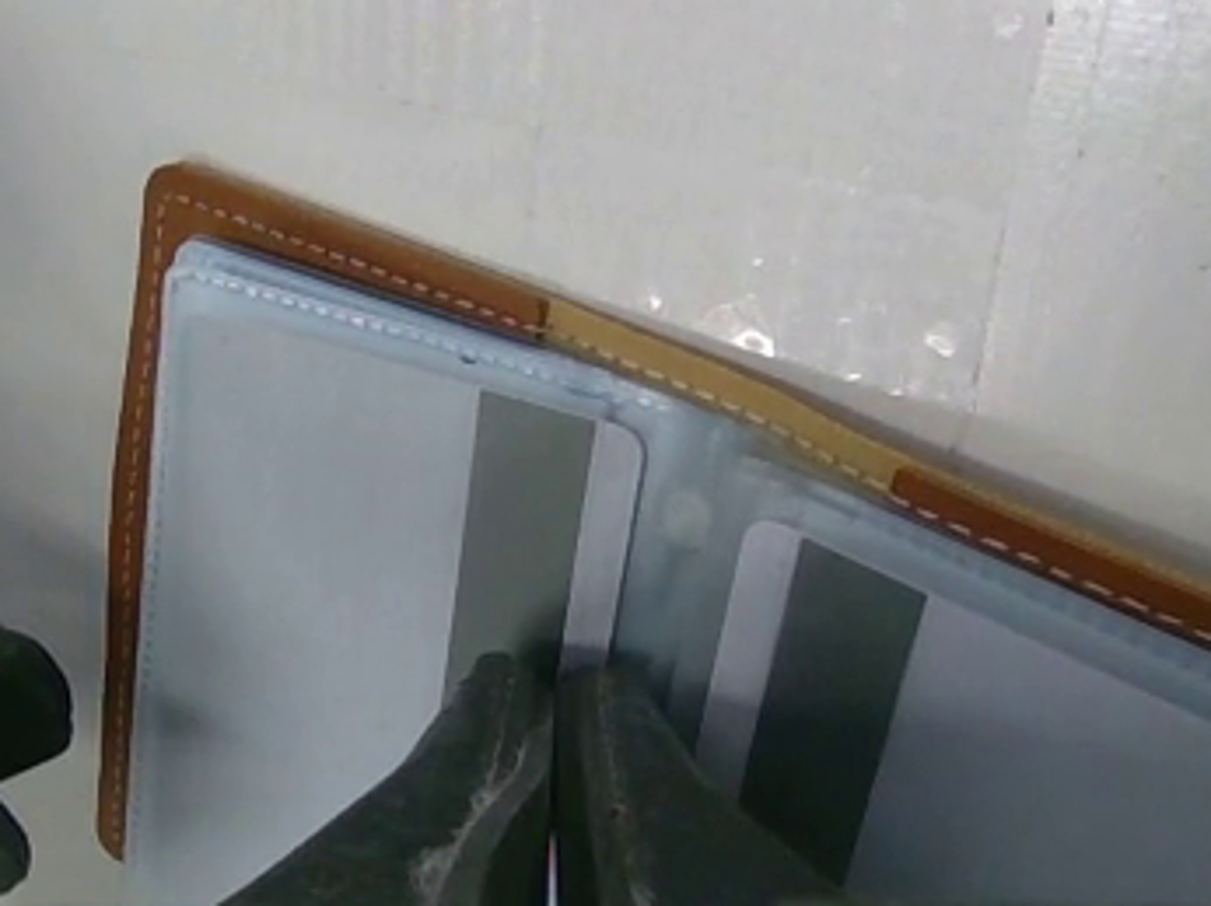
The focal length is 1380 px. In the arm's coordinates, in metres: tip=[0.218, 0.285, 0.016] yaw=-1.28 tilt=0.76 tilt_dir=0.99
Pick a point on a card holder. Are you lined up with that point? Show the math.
Card holder: at (397, 463)
Where the gripper would land if lowered vertically: (588, 665)
Gap right in the image ≈ -0.021 m
Gap up in the image ≈ 0.022 m
Image right, in the arm's axes = (cos(yaw), sin(yaw)) = (cos(-1.28), sin(-1.28)) = (0.287, -0.958)
Image up, in the arm's axes = (-sin(yaw), cos(yaw)) = (0.958, 0.287)
Move = gap right × image right + gap up × image up = -0.021 × (0.287, -0.958) + 0.022 × (0.958, 0.287) = (0.015, 0.026) m
Goal = tip + move = (0.218, 0.285) + (0.015, 0.026) = (0.233, 0.311) m
Distance to move = √(0.015² + 0.026²) = 0.030 m
Lined up (within 0.02 m)? 0.030 ≥ 0.02, so no
